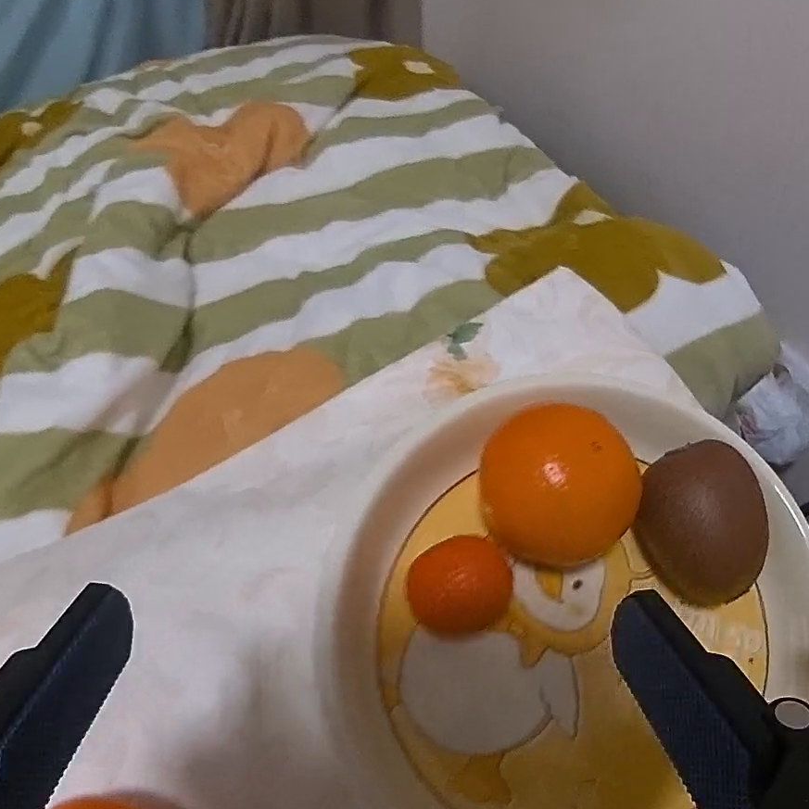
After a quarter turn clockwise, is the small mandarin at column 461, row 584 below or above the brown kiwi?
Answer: Above.
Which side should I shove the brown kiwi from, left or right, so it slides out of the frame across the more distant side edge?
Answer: Right.
